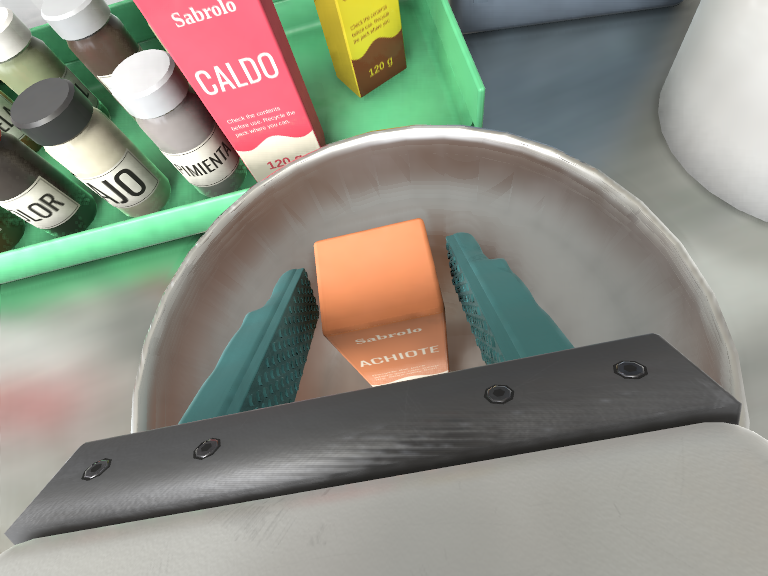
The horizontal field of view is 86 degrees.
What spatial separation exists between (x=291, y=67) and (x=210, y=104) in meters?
0.057

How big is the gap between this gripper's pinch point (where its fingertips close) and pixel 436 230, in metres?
0.086

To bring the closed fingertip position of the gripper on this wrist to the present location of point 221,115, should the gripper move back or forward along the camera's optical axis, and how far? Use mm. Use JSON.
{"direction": "forward", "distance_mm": 87}

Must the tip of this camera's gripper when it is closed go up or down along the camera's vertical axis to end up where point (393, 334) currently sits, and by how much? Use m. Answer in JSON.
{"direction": "down", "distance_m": 0.023}

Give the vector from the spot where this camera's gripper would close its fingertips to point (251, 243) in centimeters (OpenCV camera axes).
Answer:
(-7.0, -1.9, 3.8)

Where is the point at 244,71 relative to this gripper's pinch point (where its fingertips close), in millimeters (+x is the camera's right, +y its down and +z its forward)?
(-82, -125, 63)

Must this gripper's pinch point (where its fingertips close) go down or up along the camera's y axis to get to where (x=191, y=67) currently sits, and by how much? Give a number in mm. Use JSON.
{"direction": "up", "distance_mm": 123}

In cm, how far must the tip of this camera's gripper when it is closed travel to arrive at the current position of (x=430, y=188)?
8.0

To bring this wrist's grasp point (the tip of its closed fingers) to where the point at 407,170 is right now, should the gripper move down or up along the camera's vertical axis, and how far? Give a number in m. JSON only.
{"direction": "up", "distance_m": 0.060}

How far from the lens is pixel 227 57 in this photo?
23.9 cm

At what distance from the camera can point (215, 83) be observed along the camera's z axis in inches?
9.92

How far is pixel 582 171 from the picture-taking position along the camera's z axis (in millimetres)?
185

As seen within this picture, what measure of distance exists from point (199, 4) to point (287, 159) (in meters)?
0.117

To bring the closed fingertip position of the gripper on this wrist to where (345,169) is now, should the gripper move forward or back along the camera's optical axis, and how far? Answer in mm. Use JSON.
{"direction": "forward", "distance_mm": 38}

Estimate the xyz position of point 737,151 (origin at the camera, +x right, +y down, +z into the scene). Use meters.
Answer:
(0.210, -0.081, 0.246)

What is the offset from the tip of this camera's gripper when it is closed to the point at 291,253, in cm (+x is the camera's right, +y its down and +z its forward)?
(-5.4, -1.5, 6.2)

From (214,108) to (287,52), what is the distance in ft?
0.193

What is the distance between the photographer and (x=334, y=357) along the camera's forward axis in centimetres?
26.9

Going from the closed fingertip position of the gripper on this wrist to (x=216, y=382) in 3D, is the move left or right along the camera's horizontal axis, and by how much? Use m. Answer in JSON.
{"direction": "left", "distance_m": 0.043}

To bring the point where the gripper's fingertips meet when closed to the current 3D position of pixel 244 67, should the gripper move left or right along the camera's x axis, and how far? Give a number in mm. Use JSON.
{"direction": "left", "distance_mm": 81}
